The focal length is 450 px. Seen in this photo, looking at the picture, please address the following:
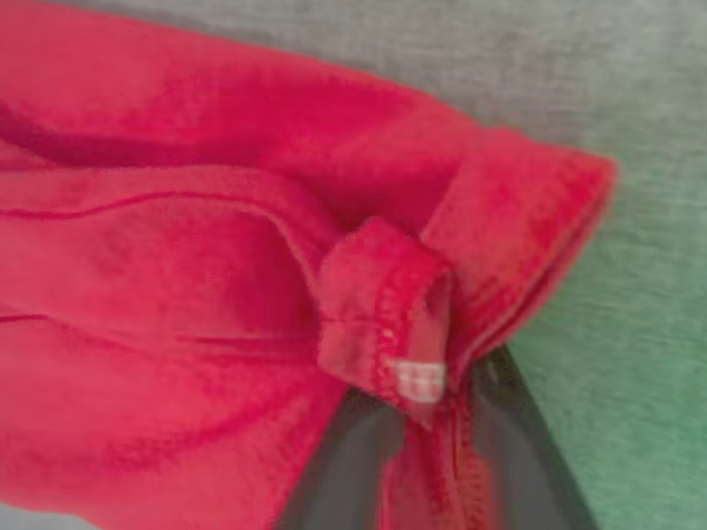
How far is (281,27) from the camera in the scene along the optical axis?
0.079 metres

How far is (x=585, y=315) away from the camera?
7.3cm

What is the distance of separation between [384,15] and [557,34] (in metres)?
0.028

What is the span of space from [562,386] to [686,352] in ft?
0.073

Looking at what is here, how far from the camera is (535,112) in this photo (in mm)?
64

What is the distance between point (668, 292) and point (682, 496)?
0.140 feet

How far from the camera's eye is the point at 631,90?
57mm

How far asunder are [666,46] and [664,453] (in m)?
0.070

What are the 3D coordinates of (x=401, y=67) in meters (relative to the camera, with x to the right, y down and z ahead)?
(0.008, -0.033, 0.072)

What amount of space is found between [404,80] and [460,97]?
1.0 centimetres

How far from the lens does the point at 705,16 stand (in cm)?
5.0

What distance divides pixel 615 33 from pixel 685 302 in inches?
1.71

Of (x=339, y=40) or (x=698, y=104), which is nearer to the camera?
(x=698, y=104)

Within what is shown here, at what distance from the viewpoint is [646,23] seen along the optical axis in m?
0.053

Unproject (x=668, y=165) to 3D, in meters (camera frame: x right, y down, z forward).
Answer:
(0.046, -0.015, 0.058)

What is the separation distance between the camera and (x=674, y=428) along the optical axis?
7.2 centimetres

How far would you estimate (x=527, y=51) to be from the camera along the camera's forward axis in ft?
0.201

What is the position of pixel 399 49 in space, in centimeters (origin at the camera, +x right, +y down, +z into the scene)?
(0.7, -3.5, 7.1)

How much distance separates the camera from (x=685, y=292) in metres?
0.064

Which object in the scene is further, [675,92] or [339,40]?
[339,40]
